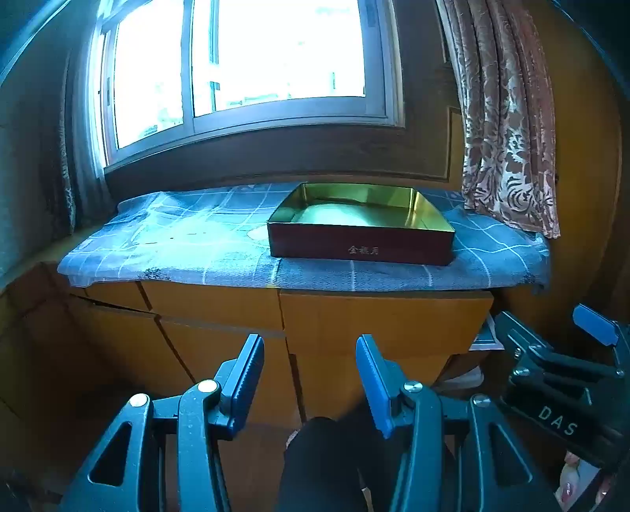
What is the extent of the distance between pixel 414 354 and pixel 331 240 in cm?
23.4

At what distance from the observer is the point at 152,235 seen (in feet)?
1.534

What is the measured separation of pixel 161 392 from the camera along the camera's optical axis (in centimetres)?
82.0

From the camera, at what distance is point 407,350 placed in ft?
1.164

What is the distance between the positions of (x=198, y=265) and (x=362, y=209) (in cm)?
38.3

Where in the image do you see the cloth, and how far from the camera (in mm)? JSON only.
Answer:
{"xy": [189, 252], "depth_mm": 383}

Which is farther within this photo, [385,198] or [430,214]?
[385,198]

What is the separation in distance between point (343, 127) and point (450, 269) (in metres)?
0.538

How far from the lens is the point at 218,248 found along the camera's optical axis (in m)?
0.390

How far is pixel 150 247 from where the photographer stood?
41.6 centimetres

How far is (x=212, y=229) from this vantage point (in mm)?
464

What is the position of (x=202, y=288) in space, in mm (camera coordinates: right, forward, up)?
(-165, 350, -29)

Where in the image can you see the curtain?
(508, 130)

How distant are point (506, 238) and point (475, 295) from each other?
8.04 inches

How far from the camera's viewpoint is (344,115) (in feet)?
2.182

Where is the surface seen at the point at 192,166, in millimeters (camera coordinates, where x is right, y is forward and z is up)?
(-435, 767, 386)

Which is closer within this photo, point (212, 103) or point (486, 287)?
point (486, 287)

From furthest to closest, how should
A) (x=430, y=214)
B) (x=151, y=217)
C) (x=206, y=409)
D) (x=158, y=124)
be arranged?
(x=158, y=124), (x=151, y=217), (x=430, y=214), (x=206, y=409)

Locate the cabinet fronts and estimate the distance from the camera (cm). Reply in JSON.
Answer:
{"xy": [377, 327], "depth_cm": 33.1}

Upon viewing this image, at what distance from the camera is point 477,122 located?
0.417 meters

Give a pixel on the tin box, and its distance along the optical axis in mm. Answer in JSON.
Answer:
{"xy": [360, 244], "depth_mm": 323}
